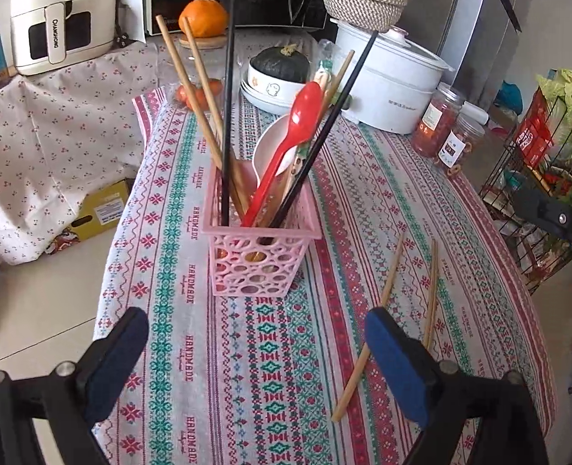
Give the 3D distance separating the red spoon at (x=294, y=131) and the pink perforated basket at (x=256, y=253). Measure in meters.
About 0.090 meters apart.
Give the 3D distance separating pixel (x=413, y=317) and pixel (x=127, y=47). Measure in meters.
About 0.671 meters apart.
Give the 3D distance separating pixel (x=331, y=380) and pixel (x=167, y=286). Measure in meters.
About 0.170 meters apart.
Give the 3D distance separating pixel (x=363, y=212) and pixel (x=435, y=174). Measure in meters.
About 0.222 meters apart.
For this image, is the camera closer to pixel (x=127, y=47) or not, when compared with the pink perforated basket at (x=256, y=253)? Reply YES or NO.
NO.
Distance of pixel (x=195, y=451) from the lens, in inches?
6.0 inches or so.
